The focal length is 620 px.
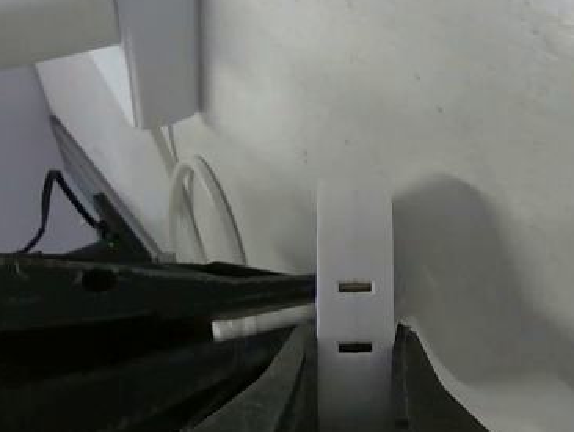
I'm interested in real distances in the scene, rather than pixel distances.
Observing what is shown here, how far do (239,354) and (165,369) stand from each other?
2.1 cm

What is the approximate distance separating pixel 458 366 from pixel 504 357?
0.02m

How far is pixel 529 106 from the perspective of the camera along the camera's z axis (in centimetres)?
11.4

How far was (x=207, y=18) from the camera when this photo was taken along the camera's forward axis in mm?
245

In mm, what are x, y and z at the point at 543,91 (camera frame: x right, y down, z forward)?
(47, -23, 110)

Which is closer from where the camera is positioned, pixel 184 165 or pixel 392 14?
pixel 392 14

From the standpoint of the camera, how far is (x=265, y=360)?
0.18m

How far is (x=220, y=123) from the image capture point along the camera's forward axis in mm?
275

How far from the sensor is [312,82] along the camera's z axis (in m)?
0.19

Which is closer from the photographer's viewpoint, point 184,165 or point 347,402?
point 347,402

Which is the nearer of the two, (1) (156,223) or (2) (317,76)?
(2) (317,76)

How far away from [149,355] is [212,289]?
0.090 feet

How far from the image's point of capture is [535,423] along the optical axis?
0.14m

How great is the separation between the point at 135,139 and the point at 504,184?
0.35 m

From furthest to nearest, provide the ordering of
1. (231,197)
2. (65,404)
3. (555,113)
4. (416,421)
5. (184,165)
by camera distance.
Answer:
(184,165)
(231,197)
(65,404)
(555,113)
(416,421)

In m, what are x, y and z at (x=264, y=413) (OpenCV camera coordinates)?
(-0.003, 0.029, 0.090)

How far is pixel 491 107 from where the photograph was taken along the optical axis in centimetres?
12.3

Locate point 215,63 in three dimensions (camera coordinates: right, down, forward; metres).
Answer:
(-0.027, -0.059, 0.254)

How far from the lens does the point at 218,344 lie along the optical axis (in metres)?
0.19

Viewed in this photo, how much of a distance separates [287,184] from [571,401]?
13.3 cm

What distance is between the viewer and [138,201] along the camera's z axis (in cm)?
51.5

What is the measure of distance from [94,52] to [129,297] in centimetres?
14.6

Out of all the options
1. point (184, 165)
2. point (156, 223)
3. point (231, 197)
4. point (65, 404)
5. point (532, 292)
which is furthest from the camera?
point (156, 223)
